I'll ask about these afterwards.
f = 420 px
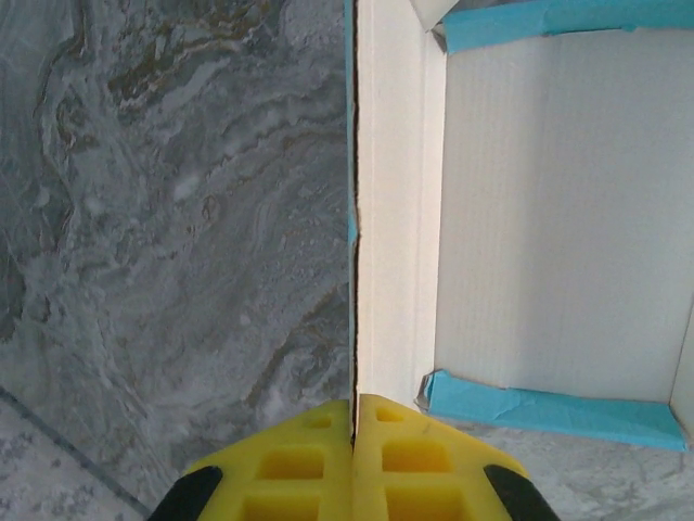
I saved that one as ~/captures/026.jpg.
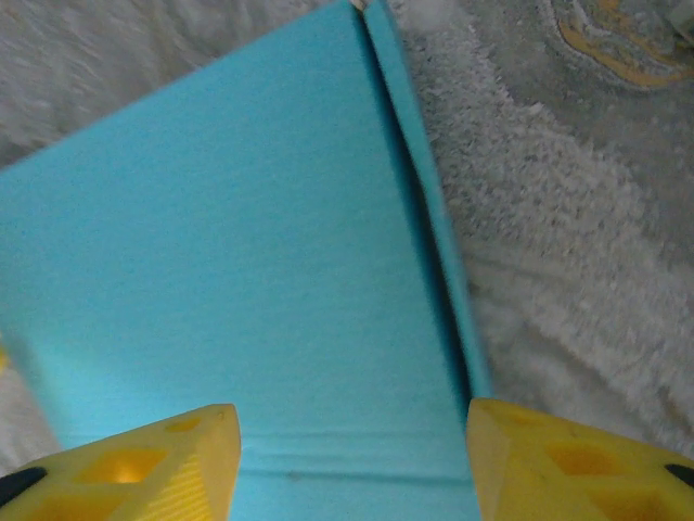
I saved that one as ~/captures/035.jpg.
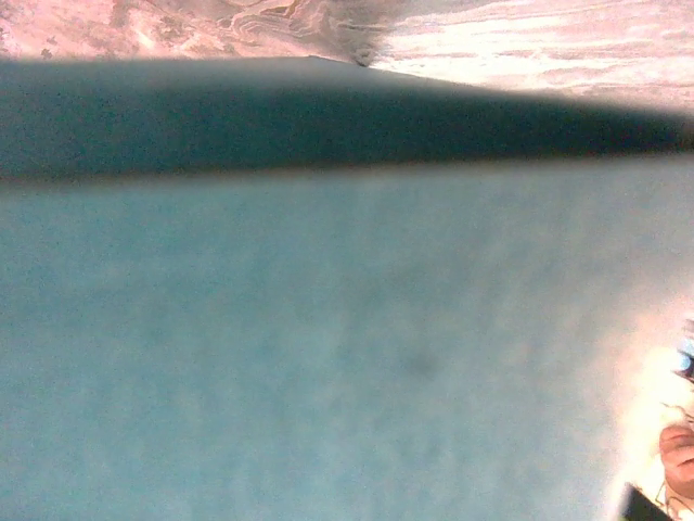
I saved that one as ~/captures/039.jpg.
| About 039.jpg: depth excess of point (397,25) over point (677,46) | 45 millimeters |
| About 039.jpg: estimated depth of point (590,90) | 133 millimeters |
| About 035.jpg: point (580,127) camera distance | 111 millimeters |
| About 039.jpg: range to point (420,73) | 173 millimeters |
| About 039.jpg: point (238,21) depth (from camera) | 202 millimeters |
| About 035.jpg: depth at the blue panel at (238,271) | 131 millimeters |
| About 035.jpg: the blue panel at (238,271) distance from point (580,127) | 104 millimeters |
